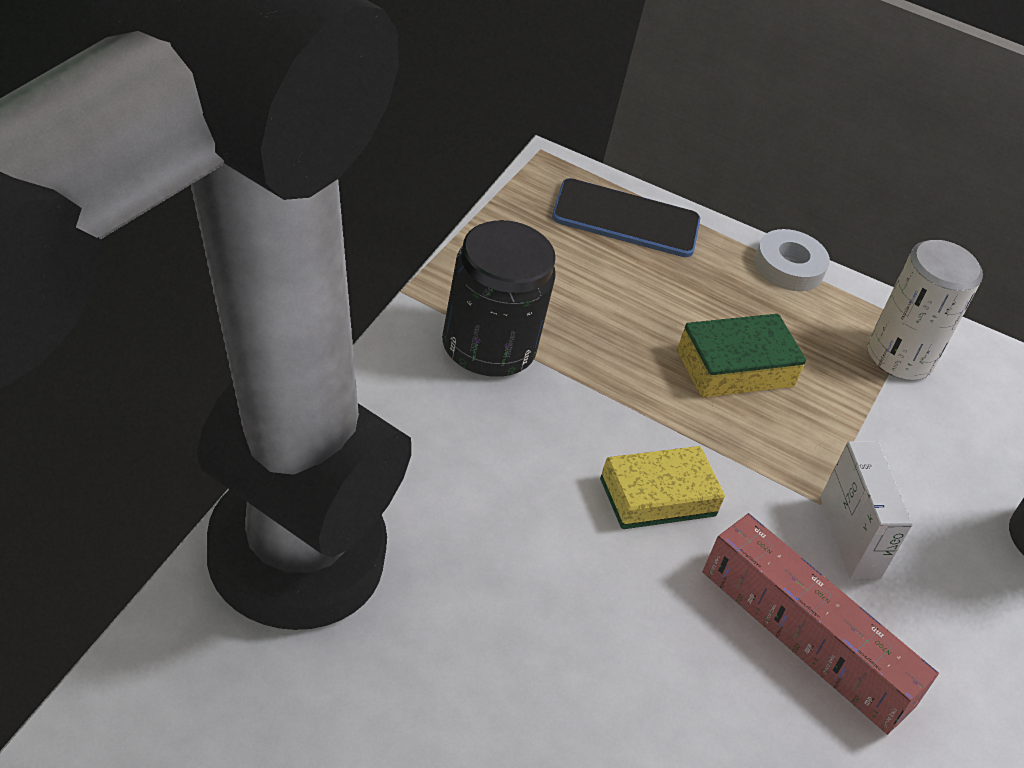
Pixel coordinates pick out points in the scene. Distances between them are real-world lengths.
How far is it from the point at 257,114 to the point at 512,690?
537 mm

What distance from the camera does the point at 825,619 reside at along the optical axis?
1069mm

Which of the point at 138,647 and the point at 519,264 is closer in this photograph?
the point at 138,647

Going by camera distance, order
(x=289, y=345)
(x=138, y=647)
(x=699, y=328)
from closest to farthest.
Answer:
(x=289, y=345), (x=138, y=647), (x=699, y=328)

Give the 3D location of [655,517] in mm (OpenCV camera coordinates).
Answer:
(116, 108, 1159)

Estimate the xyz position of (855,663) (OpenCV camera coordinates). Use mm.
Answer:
(252, 205, 1056)

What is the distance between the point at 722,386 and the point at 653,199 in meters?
0.277

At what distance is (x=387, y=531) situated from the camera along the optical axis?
1.119 meters

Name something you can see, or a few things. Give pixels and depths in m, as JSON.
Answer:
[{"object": "box", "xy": [865, 510], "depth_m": 1.135}, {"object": "can", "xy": [924, 309], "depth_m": 1.277}]

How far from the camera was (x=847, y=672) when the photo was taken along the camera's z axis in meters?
1.066

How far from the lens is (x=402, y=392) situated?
1.224 metres

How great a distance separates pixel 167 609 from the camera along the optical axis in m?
1.038

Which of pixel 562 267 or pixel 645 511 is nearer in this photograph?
pixel 645 511

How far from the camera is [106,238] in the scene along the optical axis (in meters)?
2.196

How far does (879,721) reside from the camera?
1064mm

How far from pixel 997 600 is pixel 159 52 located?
2.723ft

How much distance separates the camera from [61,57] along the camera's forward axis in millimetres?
2492

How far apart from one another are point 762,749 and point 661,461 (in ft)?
0.828
